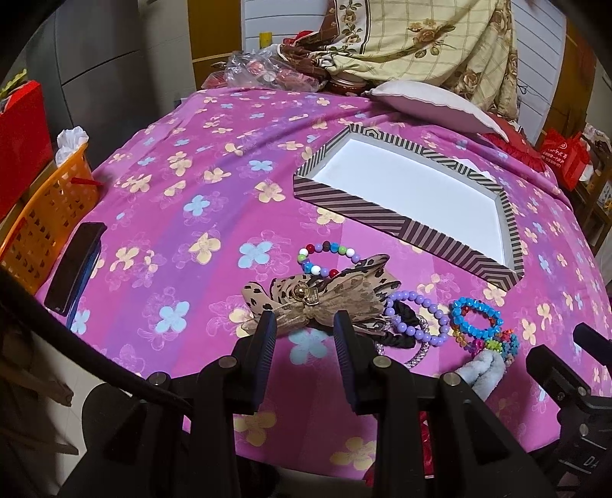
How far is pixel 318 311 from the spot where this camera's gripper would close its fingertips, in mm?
45

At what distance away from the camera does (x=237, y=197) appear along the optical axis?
312 millimetres

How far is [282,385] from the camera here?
17.6 centimetres

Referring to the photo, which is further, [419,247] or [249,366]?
[419,247]

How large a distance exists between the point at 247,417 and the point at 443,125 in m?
0.762

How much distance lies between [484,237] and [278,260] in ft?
1.008

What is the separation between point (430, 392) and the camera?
0.207 feet

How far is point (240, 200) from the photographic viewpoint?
308 mm

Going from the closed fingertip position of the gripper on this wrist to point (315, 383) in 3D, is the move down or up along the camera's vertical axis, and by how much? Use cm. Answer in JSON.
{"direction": "down", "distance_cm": 7.2}

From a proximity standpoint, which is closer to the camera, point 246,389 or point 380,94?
point 246,389

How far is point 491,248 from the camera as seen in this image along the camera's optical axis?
27.3 cm

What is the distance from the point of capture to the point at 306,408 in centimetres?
16.5

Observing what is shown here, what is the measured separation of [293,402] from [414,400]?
143 millimetres

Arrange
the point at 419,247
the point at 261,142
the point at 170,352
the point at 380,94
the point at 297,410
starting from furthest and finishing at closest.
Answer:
the point at 380,94 → the point at 261,142 → the point at 419,247 → the point at 170,352 → the point at 297,410

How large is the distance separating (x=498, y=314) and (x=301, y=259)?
237mm

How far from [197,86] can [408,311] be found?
5.204 ft

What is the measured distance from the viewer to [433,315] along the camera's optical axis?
0.707ft

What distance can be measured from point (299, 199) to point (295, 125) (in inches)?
8.74

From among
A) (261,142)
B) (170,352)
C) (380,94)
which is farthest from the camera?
(380,94)

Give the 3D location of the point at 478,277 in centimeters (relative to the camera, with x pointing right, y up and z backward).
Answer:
(22.2, -2.6, -24.4)

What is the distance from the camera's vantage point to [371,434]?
5.89 inches

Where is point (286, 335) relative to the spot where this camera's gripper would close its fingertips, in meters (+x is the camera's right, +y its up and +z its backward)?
(-0.018, -0.035, -0.073)

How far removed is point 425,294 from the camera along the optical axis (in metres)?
0.231

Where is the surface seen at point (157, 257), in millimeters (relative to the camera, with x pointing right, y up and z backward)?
(-183, -1, -247)

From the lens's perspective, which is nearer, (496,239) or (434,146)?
(496,239)

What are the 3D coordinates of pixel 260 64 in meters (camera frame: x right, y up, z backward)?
(-0.188, 0.784, -0.707)

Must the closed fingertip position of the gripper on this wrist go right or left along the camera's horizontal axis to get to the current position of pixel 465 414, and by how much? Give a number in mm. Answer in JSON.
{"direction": "right", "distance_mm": 50}
